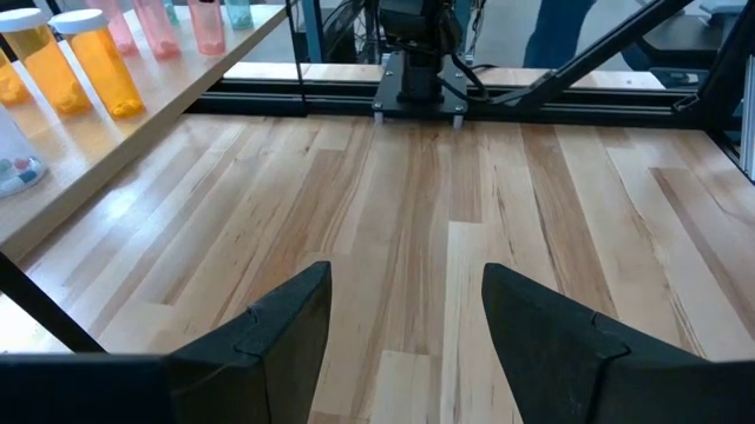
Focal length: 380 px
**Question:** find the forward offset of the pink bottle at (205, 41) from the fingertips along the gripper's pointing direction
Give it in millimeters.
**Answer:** 291

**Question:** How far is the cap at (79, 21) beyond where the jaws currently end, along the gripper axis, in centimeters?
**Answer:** 14.8

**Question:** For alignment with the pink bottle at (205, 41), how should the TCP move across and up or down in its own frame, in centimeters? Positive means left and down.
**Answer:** [17.4, -8.7]

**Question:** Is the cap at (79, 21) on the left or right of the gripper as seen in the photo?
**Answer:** left

